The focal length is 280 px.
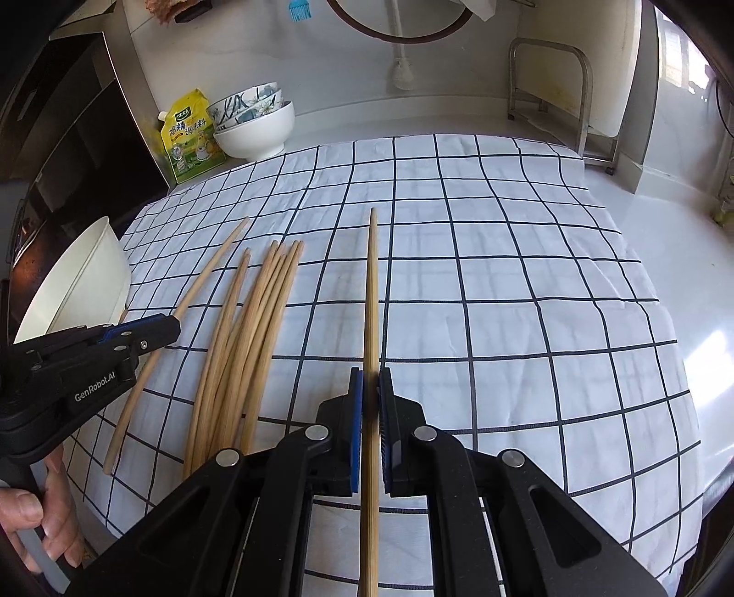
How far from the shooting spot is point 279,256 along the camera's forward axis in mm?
213

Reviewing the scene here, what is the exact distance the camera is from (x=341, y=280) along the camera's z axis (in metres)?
0.19

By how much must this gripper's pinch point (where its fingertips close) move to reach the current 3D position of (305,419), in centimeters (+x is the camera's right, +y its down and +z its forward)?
(-3.4, 1.9, 0.7)

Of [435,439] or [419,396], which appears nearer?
[435,439]

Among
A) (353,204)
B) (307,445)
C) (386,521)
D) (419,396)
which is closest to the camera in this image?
(307,445)

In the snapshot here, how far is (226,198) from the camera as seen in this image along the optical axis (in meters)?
0.31

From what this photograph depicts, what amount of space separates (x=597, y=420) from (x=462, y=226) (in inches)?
6.54

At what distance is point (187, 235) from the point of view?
27.9 cm

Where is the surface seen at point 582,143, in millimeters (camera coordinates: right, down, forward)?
(262, -208, 222)

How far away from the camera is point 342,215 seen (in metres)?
0.23

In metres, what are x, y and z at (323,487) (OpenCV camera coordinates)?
(-0.012, 0.047, 0.066)

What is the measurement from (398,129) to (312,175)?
0.18m

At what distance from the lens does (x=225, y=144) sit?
0.33 meters

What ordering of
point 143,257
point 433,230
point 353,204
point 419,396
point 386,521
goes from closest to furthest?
point 386,521 → point 419,396 → point 433,230 → point 353,204 → point 143,257

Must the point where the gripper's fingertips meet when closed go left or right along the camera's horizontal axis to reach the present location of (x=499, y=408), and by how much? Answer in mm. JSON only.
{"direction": "right", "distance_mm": 63}

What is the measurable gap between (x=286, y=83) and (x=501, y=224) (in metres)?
0.44

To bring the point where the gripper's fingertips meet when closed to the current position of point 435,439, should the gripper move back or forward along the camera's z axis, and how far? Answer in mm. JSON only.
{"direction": "back", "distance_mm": 55}

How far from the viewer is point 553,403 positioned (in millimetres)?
117

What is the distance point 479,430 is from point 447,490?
73mm

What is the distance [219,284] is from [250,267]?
0.099 feet

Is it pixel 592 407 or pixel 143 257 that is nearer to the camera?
pixel 592 407

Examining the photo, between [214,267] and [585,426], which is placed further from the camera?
[214,267]

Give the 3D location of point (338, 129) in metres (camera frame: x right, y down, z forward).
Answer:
(-0.052, -0.315, 0.409)

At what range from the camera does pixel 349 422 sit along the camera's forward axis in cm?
8.3

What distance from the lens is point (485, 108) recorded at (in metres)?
0.37

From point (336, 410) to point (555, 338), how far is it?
0.421 ft

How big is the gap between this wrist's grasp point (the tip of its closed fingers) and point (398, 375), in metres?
0.02
